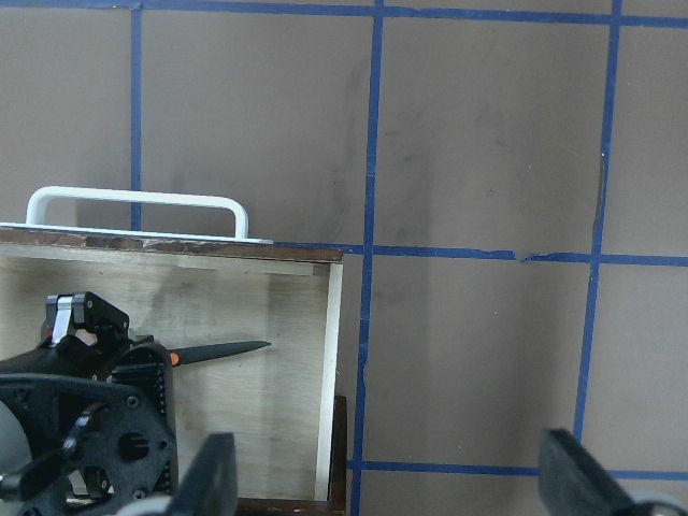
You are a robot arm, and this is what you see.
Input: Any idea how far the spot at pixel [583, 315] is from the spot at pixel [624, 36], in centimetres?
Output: Best guess: 28.7 cm.
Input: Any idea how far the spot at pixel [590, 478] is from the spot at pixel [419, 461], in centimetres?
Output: Best guess: 46.7 cm.
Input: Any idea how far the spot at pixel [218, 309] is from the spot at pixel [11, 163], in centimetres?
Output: Best guess: 30.5 cm.
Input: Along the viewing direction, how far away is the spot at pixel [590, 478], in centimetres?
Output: 11.5 cm or so.
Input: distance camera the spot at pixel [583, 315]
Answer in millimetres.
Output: I'd say 528 mm.
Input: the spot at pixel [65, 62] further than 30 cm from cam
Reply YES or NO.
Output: YES
